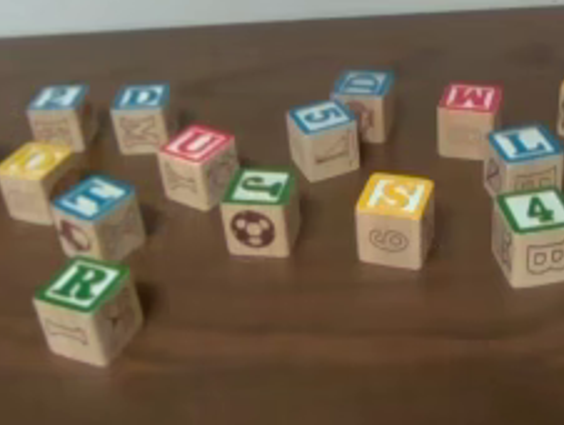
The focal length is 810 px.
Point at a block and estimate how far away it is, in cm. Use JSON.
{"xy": [88, 303], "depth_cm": 32.0}
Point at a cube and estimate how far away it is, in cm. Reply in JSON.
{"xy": [398, 196], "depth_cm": 36.3}
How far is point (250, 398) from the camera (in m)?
0.311
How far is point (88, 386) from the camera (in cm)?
32.4
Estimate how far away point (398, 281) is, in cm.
36.1
